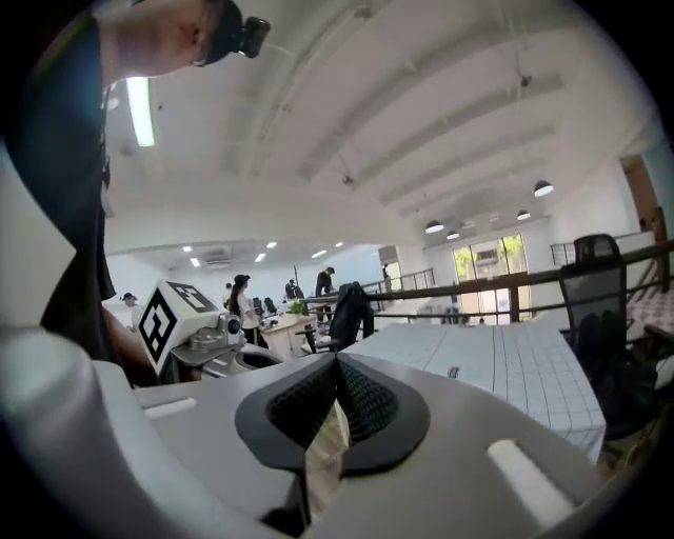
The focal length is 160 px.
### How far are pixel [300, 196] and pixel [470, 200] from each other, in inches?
About 205.6 in apart.

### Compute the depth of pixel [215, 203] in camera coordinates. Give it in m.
Maybe 2.213 m.

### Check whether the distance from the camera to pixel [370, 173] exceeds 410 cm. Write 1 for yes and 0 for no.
0

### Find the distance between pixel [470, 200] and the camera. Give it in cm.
Roughly 403.2 cm.

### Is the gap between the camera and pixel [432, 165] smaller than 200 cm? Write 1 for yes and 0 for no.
0

